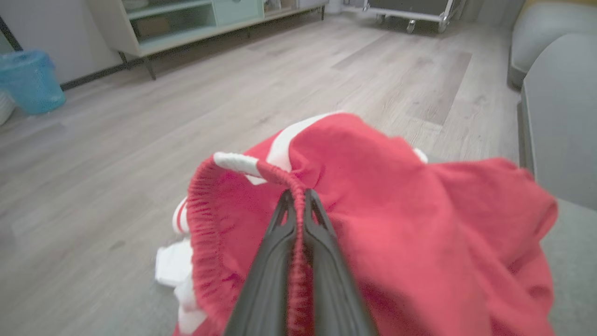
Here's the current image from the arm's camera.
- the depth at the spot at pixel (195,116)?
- approx. 1.03m
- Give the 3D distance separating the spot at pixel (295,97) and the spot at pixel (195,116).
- approx. 0.49m
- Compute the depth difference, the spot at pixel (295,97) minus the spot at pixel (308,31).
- approx. -0.89m
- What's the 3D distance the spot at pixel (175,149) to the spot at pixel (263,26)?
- approx. 1.92m
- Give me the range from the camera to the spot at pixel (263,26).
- approx. 2.21m
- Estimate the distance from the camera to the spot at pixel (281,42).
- approx. 1.84m
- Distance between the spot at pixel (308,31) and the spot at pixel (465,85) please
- approx. 1.41m
